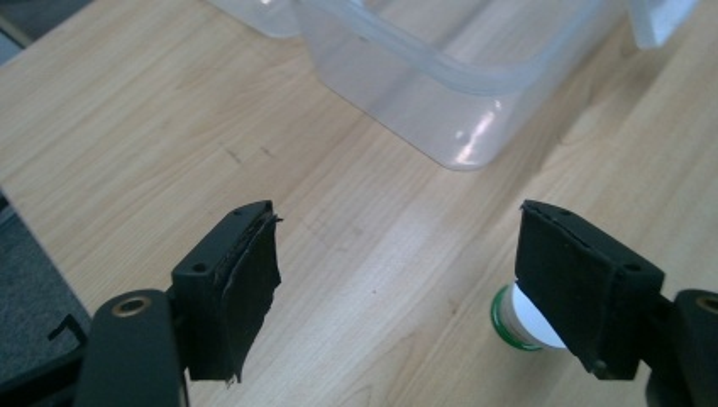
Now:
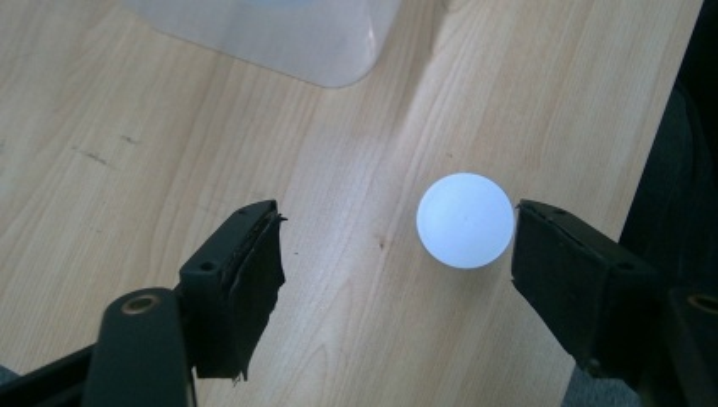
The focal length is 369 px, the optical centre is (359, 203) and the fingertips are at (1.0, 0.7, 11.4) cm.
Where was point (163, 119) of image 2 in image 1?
[300, 146]
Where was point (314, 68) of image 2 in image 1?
[437, 148]
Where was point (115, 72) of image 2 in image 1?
[277, 100]
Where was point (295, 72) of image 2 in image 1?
[421, 146]
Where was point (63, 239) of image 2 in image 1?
[178, 209]
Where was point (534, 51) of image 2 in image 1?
[629, 195]
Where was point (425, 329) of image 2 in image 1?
[474, 405]
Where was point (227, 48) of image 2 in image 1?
[373, 112]
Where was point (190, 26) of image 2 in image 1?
[350, 87]
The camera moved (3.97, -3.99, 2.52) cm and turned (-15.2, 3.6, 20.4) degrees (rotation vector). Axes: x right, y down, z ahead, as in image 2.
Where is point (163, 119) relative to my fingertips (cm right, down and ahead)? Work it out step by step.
Match in image 1: (300, 146)
Lens distortion: small
With the camera's turn undone = (300, 146) rotated by (15.2, -3.6, -20.4) degrees = (235, 71)
Disparity in x = 235 - 163 = 72 px
Pixels from centre = 235 - 359 = -124 px
Depth = (focal length * move right - pixels from centre * move ahead) / disparity = (369 * 3.97 - (-124) * 2.52) / 72 = (1464.93 - (-312.48)) / 72 = 1777.41 / 72 = 24.7 cm
Right of the camera ≈ -13.3 cm
Down from the camera ≈ -5.7 cm
From the fingertips = (right, down, depth) - fingertips = (-13.3, -5.7, 24.7) - (1.0, 0.7, 11.4) = (-14.3, -6.4, 13.3) cm
Between the fingers? no
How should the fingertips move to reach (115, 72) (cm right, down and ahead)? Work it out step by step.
Match in image 1: (277, 100)
Lens distortion: small
With the camera's turn undone = (277, 100) rotated by (15.2, -3.6, -20.4) degrees = (189, 28)
Disparity in x = 189 - 115 = 74 px
Pixels from centre = 189 - 359 = -170 px
Depth = (focal length * move right - pixels from centre * move ahead) / disparity = (369 * 3.97 - (-170) * 2.52) / 74 = (1464.93 - (-428.4)) / 74 = 1893.33 / 74 = 25.6 cm
Right of the camera ≈ -17.1 cm
Down from the camera ≈ -9.2 cm
From the fingertips = (right, down, depth) - fingertips = (-17.1, -9.2, 25.6) - (1.0, 0.7, 11.4) = (-18.1, -9.9, 14.2) cm
Between the fingers? no
